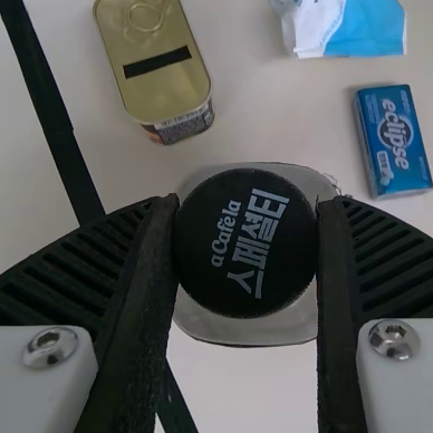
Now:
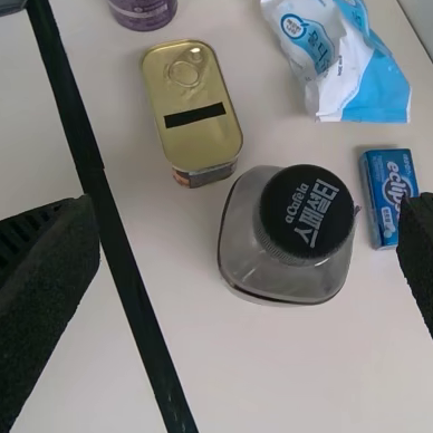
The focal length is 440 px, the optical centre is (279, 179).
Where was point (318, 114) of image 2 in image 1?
[296, 50]
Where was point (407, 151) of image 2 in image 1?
[406, 87]
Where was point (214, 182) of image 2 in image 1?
[190, 137]
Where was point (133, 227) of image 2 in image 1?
[106, 190]
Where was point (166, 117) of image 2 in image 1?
[126, 67]
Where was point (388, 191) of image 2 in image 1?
[384, 133]
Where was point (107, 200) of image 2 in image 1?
[78, 163]
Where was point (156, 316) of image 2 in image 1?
hidden
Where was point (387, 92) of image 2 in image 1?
[377, 19]
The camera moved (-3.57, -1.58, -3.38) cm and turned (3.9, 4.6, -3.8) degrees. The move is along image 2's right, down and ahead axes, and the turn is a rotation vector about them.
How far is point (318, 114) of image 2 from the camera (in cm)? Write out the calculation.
In image 1: (296, 50)
Lens distortion: small
With the camera's turn undone = (296, 50) rotated by (-3.9, -4.6, 3.8) degrees = (268, 82)
Disparity in x = 268 - 318 = -50 px
Pixels from centre = 268 - 279 = -11 px
Depth = (focal length * move right - pixels from centre * move ahead) / disparity = (440 * (-3.57) - (-11) * (-3.38)) / (-50) = (-1570.8 - 37.18) / (-50) = -1607.98 / (-50) = 32.2 cm
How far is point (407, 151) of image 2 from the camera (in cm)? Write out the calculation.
In image 1: (406, 87)
Lens distortion: small
With the camera's turn undone = (406, 87) rotated by (-3.9, -4.6, 3.8) degrees = (372, 127)
Disparity in x = 372 - 407 = -35 px
Pixels from centre = 372 - 279 = 93 px
Depth = (focal length * move right - pixels from centre * move ahead) / disparity = (440 * (-3.57) - 93 * (-3.38)) / (-35) = (-1570.8 - (-314.34)) / (-35) = -1256.46 / (-35) = 35.9 cm
